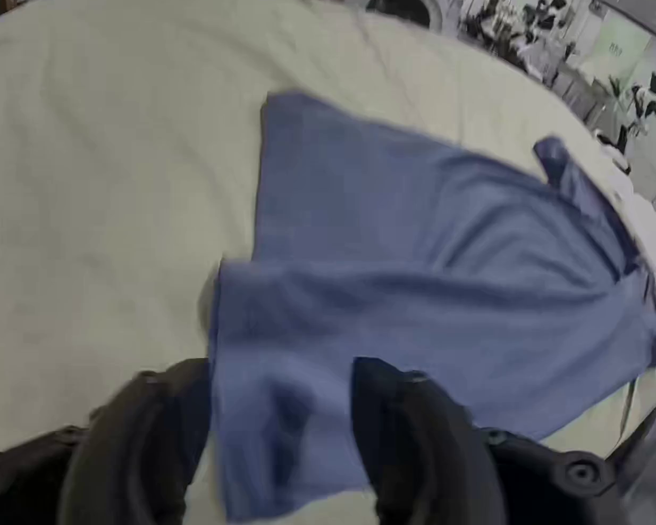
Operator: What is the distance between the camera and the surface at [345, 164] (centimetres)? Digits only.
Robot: 26
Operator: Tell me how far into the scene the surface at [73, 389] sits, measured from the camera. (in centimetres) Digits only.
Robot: 12
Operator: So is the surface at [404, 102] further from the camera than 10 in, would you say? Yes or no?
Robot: yes
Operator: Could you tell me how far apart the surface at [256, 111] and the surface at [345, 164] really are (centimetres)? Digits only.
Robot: 10
